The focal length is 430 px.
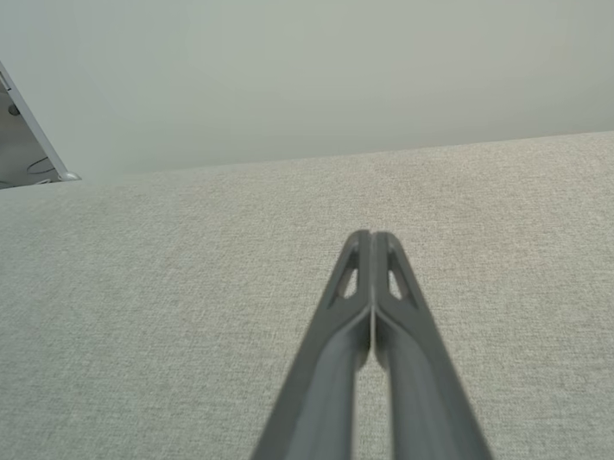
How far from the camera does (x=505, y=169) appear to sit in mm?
354

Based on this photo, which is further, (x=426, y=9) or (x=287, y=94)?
(x=287, y=94)

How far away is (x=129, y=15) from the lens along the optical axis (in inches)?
25.61

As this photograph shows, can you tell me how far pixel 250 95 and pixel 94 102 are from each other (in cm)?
30.3

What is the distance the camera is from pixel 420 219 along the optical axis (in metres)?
0.313

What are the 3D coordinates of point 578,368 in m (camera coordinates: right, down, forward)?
(0.132, 0.068, 0.196)

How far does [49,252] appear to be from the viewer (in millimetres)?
395

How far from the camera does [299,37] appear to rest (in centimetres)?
59.0

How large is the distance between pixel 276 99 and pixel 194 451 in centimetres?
54.7

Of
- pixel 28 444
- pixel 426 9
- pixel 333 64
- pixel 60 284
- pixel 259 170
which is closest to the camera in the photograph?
pixel 28 444

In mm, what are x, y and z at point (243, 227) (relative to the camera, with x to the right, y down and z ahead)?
(-51, -2, 357)

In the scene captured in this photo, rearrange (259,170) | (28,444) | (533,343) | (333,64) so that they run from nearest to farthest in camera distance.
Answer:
(533,343) → (28,444) → (259,170) → (333,64)

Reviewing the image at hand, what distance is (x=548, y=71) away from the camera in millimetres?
512

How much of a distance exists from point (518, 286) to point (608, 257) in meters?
0.063

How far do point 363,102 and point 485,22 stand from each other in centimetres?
20.1

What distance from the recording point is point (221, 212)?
0.386m

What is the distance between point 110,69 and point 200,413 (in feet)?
2.196

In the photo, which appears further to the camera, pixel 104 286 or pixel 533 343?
pixel 104 286

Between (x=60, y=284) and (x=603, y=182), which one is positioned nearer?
(x=603, y=182)

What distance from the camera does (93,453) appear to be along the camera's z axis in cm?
22.9

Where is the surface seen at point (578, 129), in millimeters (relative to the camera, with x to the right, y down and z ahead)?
(380, -141, 547)

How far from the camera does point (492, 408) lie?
19.3 centimetres

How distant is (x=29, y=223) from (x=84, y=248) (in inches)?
4.64
